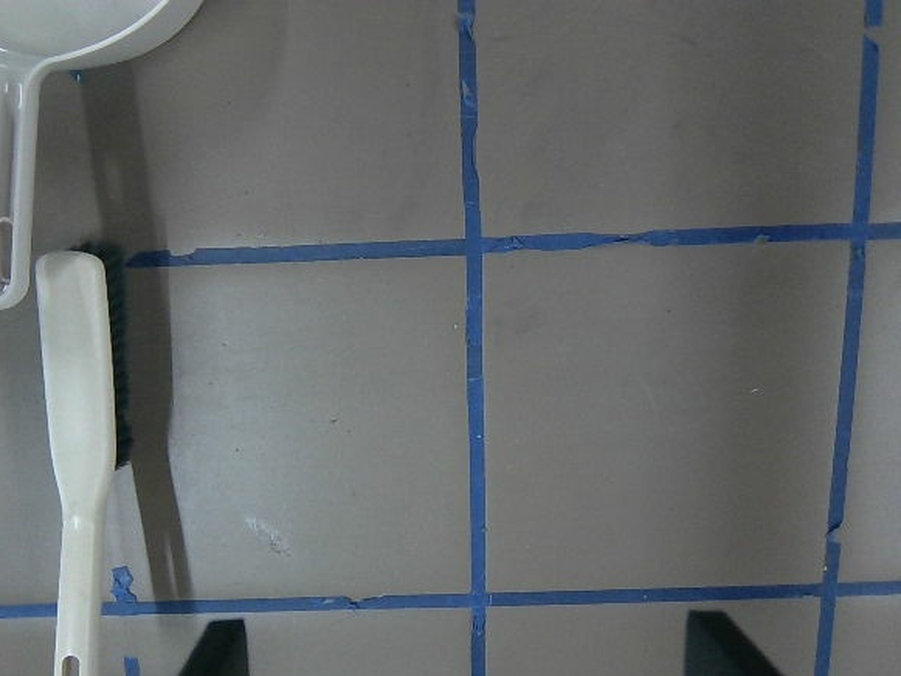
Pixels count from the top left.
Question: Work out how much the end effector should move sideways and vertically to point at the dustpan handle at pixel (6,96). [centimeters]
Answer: left by 22.8 / up by 18.0

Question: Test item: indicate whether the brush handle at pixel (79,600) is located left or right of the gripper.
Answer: left

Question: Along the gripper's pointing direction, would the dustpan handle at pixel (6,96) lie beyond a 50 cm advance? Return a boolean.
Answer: False

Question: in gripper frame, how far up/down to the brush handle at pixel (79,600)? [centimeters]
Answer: down by 10.4

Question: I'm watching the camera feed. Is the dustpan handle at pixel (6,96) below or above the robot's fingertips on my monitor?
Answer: Above

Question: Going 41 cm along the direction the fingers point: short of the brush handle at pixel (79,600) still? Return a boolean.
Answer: False

